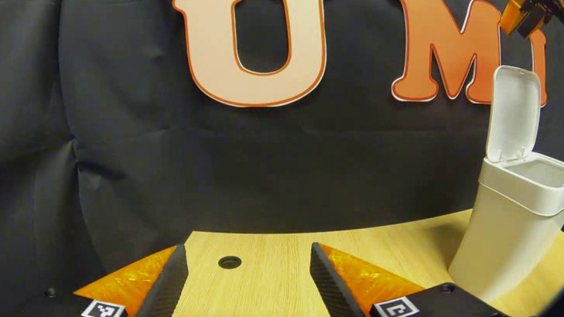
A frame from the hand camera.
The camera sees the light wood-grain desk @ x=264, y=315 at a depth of 411 mm.
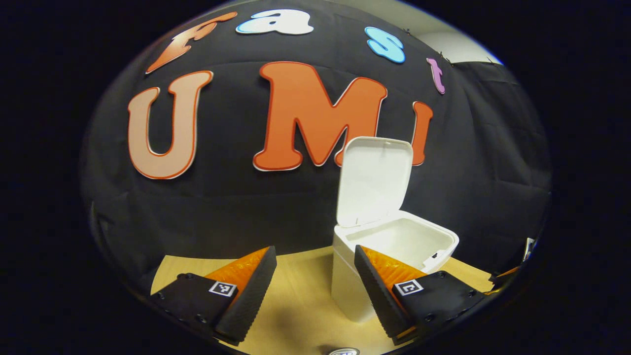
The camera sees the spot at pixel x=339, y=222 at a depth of 286 mm.
